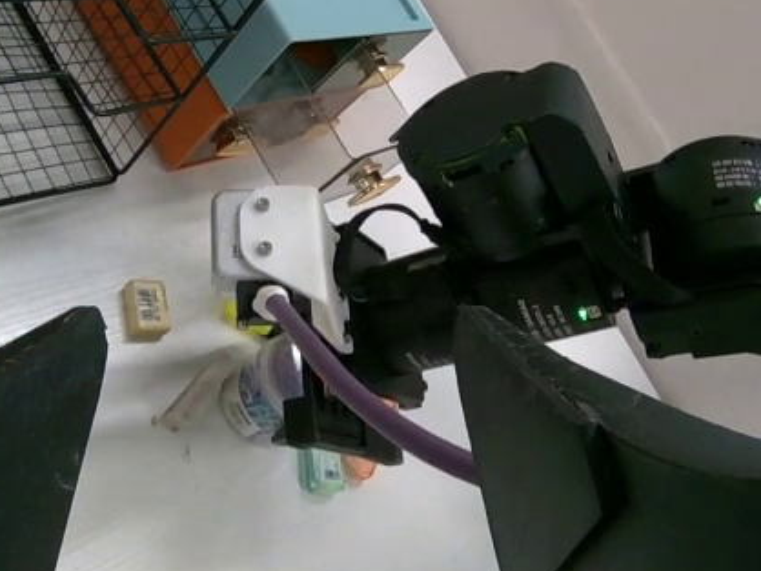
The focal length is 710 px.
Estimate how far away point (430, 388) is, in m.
0.559
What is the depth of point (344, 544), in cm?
44.5
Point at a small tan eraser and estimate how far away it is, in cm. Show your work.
Location: (144, 297)
Edge pixels: (143, 281), (149, 339)
Apparent size = sqrt((149 - 143)^2 + (339 - 281)^2) = 58 px
Physical size: about 3.5 cm
Depth = focal length * physical size / apparent size = 710 * 3.5 / 58 = 42.8 cm
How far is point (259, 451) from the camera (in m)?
0.439
